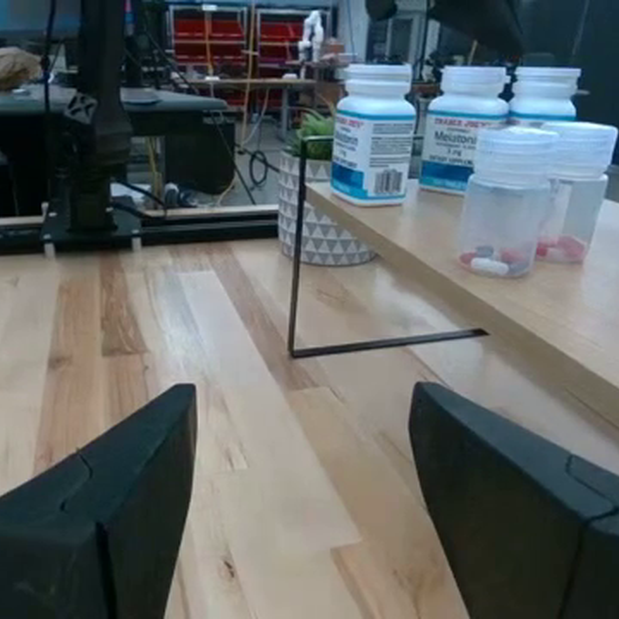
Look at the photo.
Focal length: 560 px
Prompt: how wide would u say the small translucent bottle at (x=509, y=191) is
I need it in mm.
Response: 34 mm wide.

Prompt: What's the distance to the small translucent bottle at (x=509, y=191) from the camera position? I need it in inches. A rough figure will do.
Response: It's roughly 9 in from the lens.

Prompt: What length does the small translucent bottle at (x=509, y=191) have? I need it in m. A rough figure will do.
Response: Roughly 0.06 m.

